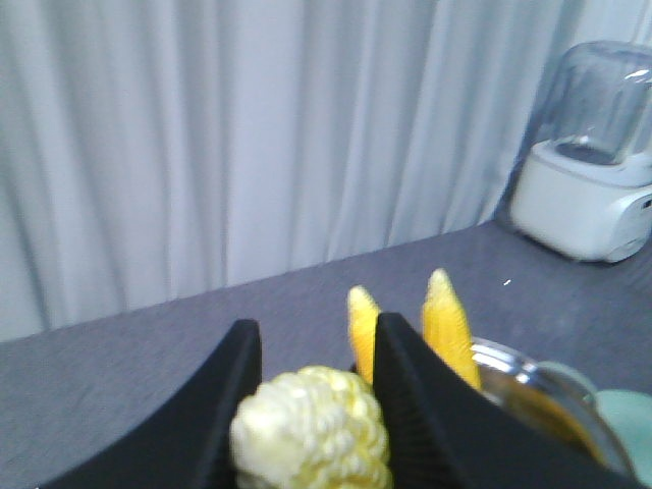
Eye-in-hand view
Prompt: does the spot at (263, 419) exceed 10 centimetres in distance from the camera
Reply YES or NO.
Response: NO

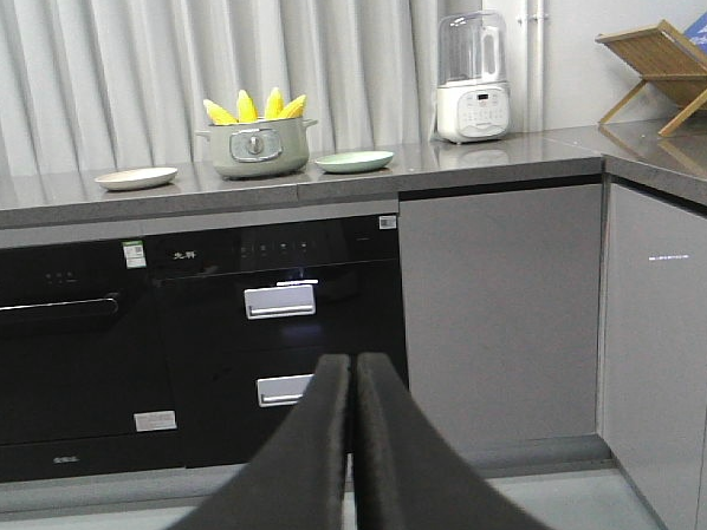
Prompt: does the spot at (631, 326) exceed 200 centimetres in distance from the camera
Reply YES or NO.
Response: NO

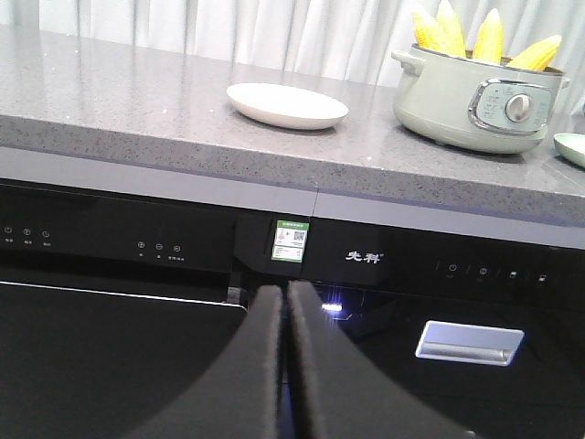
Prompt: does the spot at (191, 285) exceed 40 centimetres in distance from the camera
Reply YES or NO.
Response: YES

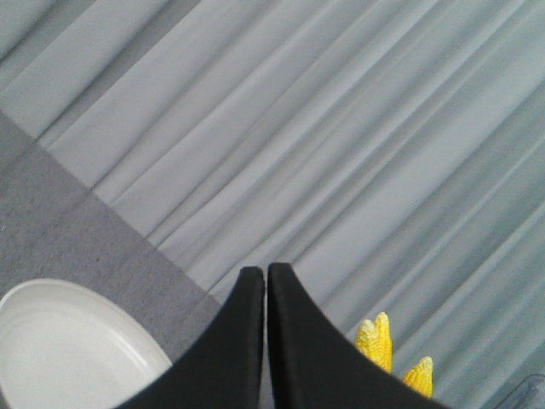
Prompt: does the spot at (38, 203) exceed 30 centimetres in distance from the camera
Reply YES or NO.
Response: YES

